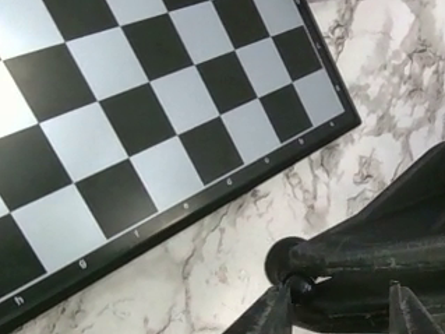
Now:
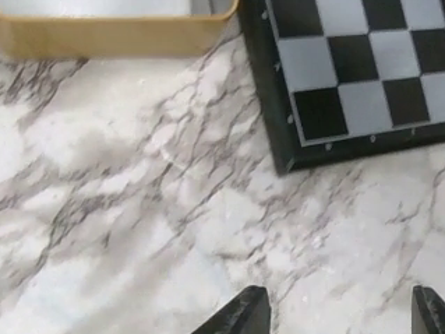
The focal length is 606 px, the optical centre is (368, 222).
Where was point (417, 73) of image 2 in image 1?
[124, 155]
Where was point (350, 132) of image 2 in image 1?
[47, 268]
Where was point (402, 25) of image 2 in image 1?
[87, 98]
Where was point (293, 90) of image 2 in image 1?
out of view
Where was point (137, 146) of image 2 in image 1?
out of view
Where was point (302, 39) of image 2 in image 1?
out of view
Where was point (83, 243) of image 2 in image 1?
out of view
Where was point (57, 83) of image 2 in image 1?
out of view
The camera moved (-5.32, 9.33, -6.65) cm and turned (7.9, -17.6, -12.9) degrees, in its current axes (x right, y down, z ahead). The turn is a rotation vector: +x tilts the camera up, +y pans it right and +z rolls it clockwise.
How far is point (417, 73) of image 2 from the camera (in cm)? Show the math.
Same point in image 1: (124, 155)
Lens distortion: small
Corrected for the turn = (124, 155) rotated by (-7.9, 17.6, 12.9) degrees = (332, 212)
Disparity in y = 212 - 73 = 139 px
Pixels from centre = 212 - 222 = -10 px
Depth = (focal length * move down - pixels from centre * move ahead) / disparity = (606 * 9.33 - (-10) * (-6.65)) / 139 = (5653.98 - 66.5) / 139 = 5587.48 / 139 = 40.2 cm
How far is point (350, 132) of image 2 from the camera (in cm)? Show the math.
Same point in image 1: (47, 268)
Lens distortion: small
Corrected for the turn = (47, 268) rotated by (-7.9, 17.6, 12.9) degrees = (244, 297)
Disparity in y = 297 - 132 = 165 px
Pixels from centre = 297 - 222 = 75 px
Depth = (focal length * move down - pixels from centre * move ahead) / disparity = (606 * 9.33 - 75 * (-6.65)) / 165 = (5653.98 - (-498.75)) / 165 = 6152.73 / 165 = 37.3 cm
